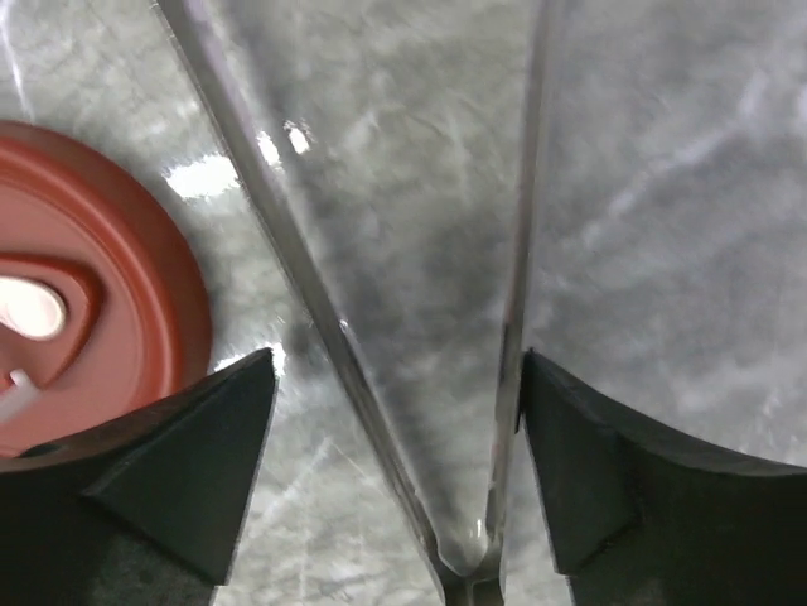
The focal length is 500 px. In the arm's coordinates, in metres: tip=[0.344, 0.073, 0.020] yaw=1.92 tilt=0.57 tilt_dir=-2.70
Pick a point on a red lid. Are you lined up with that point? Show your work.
Red lid: pixel (85, 234)
Spot straight below the gripper: (398, 348)
Gap right in the picture: about -0.082 m
Gap up in the picture: about 0.040 m
Picture right, in the arm's axes = (cos(yaw), sin(yaw)) = (cos(1.92), sin(1.92)) = (-0.342, 0.940)
Picture up, in the arm's axes = (-sin(yaw), cos(yaw)) = (-0.940, -0.342)
Move = gap right * picture right + gap up * picture up = -0.082 * (-0.342, 0.940) + 0.040 * (-0.940, -0.342) = (-0.010, -0.091) m
New position = tip + move = (0.344, 0.073) + (-0.010, -0.091) = (0.334, -0.018) m
Length of the move = sqrt((-0.010)^2 + (-0.091)^2) = 0.092 m
Lined up (within 0.02 m)? 0.092 >= 0.02, so no
